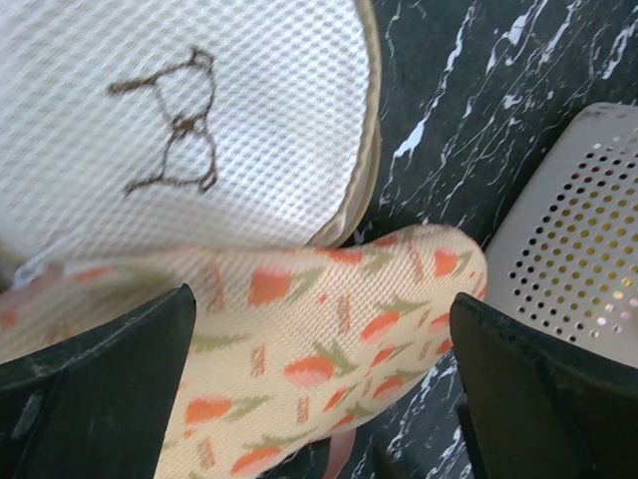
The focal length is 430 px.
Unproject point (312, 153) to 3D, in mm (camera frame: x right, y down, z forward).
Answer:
(-3, -37, 188)

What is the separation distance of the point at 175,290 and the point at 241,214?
5.3 centimetres

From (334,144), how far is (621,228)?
0.775 ft

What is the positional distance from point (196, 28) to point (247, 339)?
12.5cm

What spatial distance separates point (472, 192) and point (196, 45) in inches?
9.59

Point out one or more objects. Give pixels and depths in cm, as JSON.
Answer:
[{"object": "cream disc", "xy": [160, 120], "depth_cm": 15.3}]

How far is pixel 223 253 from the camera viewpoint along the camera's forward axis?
17.2cm

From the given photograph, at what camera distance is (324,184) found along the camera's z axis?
195mm

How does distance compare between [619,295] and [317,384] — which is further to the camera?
[619,295]

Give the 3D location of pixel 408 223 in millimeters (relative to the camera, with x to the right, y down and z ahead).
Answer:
(63, -12, 303)

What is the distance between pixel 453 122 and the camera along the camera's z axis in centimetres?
28.6

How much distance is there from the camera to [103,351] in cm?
9.0

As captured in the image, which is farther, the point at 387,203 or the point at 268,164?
the point at 387,203

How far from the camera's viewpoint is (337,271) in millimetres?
207

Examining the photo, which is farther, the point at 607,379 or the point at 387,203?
the point at 387,203

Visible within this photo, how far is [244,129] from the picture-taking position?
173mm

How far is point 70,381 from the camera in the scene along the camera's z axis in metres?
0.08

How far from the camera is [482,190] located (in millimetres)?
339
